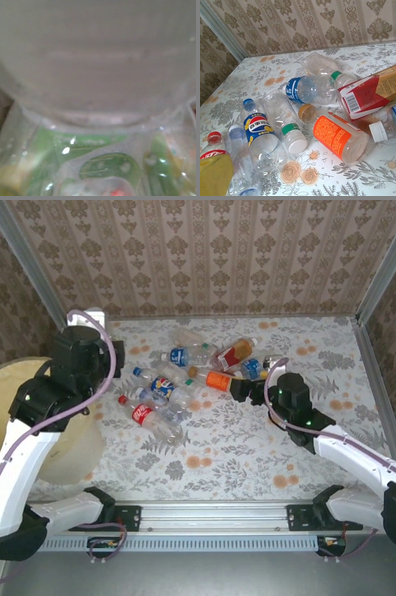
The z-distance from the camera to the red-labelled bottle at (378,90) is 28cm.
distance from the Pepsi bottle at (259,130) to the desk at (361,179) is roughly 21cm
The Pepsi bottle at (259,130) sits deeper in the scene than the desk at (361,179), by 9cm.
The distance between the camera and the spot at (357,188) comes out to 25cm.
The spot at (357,188) lies at a distance from the red-labelled bottle at (378,90) of about 16cm.
The distance between the camera and the spot at (334,145) comes out to 26cm.
Depth-wise, the spot at (233,17) exceeds the spot at (214,174) by 61cm.
